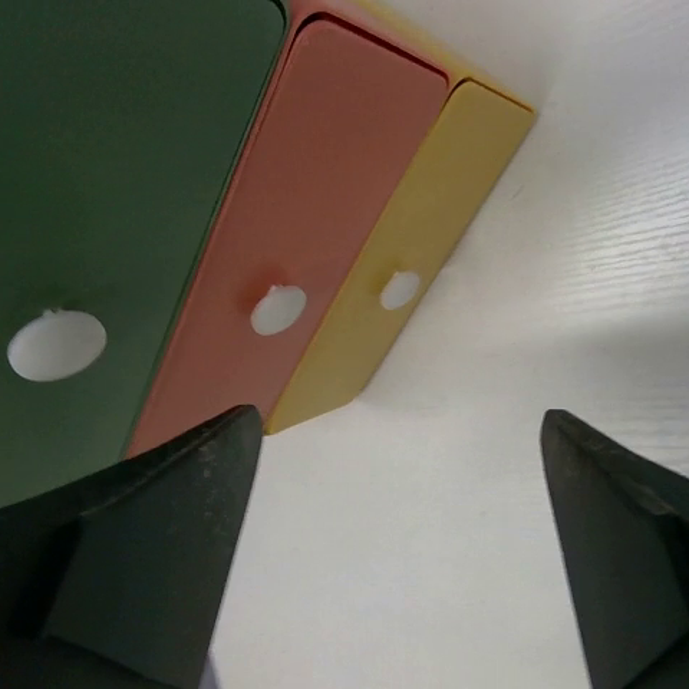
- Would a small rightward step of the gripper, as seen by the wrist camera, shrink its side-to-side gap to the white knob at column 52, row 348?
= no
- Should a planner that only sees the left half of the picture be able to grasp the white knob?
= yes
